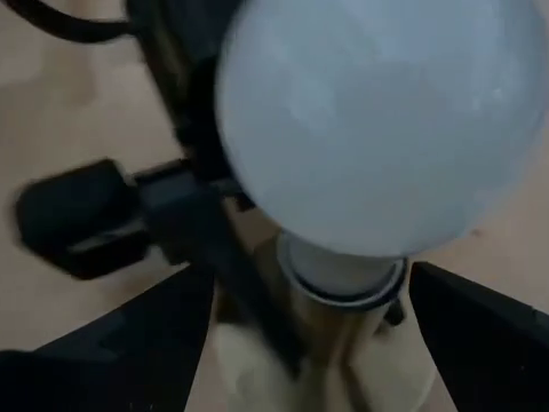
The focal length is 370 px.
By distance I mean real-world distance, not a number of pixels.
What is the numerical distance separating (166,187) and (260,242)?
8.6 centimetres

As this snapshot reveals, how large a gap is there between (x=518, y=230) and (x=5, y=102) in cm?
37.3

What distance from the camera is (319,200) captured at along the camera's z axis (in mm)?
62

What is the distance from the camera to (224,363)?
0.17 m

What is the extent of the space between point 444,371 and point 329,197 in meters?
0.06

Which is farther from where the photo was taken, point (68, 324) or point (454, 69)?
point (68, 324)

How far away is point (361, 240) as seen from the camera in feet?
0.21

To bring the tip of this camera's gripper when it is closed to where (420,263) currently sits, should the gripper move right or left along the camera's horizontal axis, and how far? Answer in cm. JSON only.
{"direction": "right", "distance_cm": 3.0}

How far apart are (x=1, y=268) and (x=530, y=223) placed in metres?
0.29

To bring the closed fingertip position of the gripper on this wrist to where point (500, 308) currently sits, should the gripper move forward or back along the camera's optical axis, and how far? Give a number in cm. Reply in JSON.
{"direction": "back", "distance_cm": 3.5}

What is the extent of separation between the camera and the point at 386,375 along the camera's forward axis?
0.16m

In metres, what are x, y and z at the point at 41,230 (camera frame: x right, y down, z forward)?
(-0.082, 0.009, 0.130)

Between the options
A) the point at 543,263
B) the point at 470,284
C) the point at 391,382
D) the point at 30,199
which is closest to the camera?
the point at 470,284

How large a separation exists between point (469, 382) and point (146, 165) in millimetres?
219

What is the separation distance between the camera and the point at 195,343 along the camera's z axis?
8.8 centimetres

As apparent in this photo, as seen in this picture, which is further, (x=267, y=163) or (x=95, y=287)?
(x=95, y=287)

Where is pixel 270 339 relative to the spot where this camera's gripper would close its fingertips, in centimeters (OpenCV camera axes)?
(-1.2, 2.6, 1.6)

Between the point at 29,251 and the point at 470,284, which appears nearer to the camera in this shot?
the point at 470,284

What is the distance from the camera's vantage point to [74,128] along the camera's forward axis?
0.889ft

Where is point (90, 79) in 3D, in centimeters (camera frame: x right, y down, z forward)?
(-15.3, -10.5, 30.8)

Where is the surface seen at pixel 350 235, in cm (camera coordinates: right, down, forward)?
(1.3, 0.5, 6.5)

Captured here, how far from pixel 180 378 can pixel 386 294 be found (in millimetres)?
56

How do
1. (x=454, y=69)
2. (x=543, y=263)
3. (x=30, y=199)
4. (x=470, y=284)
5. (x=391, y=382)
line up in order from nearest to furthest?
(x=454, y=69) → (x=470, y=284) → (x=30, y=199) → (x=391, y=382) → (x=543, y=263)

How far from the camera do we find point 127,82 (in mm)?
303

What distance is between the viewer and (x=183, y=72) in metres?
0.10

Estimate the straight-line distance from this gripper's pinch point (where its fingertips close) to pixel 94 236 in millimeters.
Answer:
86

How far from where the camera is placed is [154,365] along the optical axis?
0.07 m
